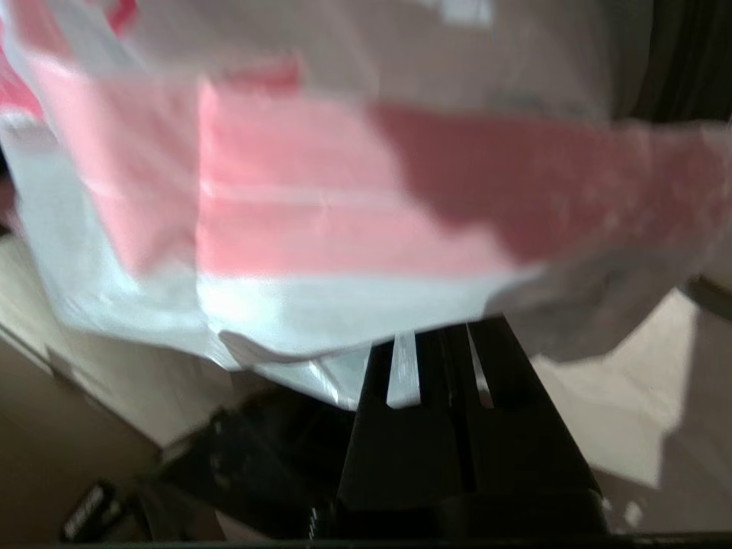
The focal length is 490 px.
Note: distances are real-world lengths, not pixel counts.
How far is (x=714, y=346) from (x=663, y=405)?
0.257 ft

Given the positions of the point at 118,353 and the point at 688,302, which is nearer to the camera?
the point at 688,302

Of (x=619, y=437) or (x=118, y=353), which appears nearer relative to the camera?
(x=619, y=437)

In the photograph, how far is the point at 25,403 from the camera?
3.679 feet

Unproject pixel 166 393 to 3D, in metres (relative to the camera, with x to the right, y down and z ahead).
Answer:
(-0.356, 0.214, 0.901)

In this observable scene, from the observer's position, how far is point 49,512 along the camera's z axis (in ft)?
3.341

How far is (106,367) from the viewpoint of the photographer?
3.284 ft

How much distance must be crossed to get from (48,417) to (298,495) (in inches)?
38.26

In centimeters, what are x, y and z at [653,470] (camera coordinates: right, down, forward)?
(27.9, 19.1, 46.0)

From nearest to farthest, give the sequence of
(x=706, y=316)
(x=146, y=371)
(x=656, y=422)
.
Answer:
(x=706, y=316) → (x=656, y=422) → (x=146, y=371)

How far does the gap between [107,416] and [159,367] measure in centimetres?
40.5

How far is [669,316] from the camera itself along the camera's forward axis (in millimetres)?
376

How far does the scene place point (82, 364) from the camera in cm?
105.7

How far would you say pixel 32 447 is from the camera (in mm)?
1074

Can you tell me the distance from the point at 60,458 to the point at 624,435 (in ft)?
3.664

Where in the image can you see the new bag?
(332, 229)

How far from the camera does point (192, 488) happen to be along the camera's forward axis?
0.436 metres

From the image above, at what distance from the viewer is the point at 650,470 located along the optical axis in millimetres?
461
